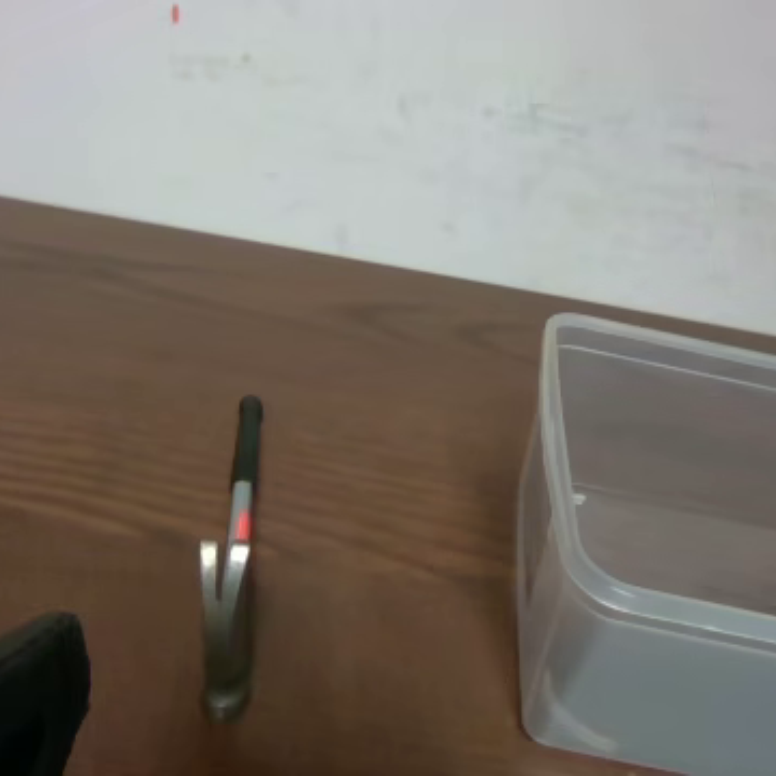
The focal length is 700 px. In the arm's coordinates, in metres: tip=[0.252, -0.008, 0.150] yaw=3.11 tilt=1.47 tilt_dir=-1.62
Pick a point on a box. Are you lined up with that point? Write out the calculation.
Box: pixel (746, 481)
Where the gripper would land if lowered vertically: below the image
Gap right in the image: about 0.198 m
Gap up in the image: about 0.237 m
Image right, in the arm's axes = (cos(yaw), sin(yaw)) = (cos(3.11), sin(3.11)) = (-1.000, 0.032)
Image up, in the arm's axes = (-sin(yaw), cos(yaw)) = (-0.032, -1.000)
Move = gap right * image right + gap up * image up = 0.198 * (-1.000, 0.032) + 0.237 * (-0.032, -1.000) = (-0.206, -0.231) m
New position = tip + move = (0.252, -0.008) + (-0.206, -0.231) = (0.046, -0.239) m
Length of the move = sqrt((-0.206)^2 + (-0.231)^2) = 0.310 m
Lined up (within 0.02 m)? 0.310 >= 0.02, so no
